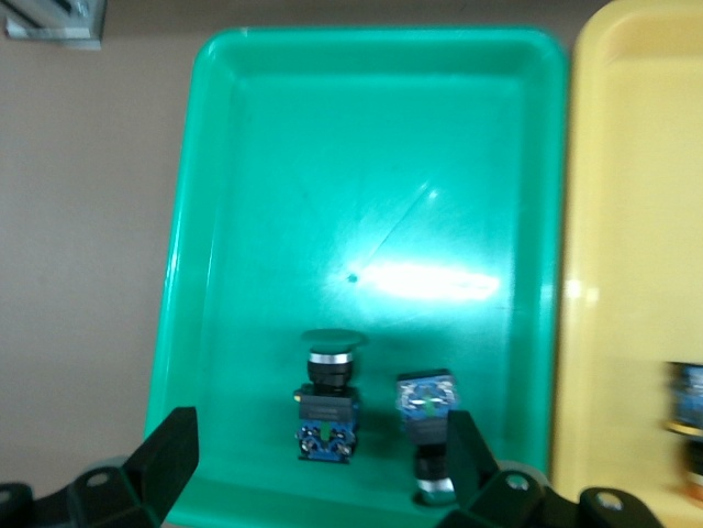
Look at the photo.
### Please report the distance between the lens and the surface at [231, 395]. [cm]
29.6 centimetres

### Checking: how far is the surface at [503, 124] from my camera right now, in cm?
28.8 centimetres

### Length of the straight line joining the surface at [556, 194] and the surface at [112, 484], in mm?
257 millimetres

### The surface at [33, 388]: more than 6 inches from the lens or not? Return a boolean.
true

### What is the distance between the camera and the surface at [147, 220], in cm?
32.1 centimetres

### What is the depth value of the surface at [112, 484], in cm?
10.3 centimetres

